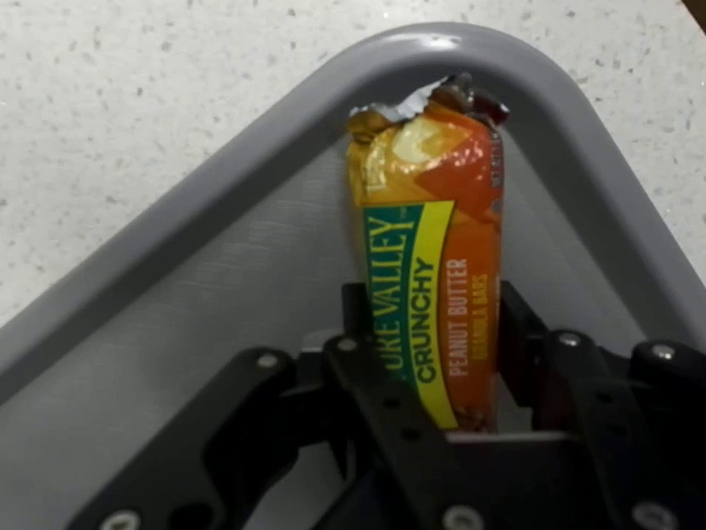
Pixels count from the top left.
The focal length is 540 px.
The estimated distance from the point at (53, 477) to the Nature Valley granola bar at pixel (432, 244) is 0.17 m.
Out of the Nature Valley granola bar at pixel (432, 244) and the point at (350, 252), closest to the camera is the Nature Valley granola bar at pixel (432, 244).
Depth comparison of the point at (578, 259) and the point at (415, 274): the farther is the point at (578, 259).
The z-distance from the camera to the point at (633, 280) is 0.19 m.
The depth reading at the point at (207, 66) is 0.17 m.
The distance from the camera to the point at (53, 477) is 0.20 m.
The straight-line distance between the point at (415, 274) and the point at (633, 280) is 0.09 m.
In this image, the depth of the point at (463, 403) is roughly 0.16 m.
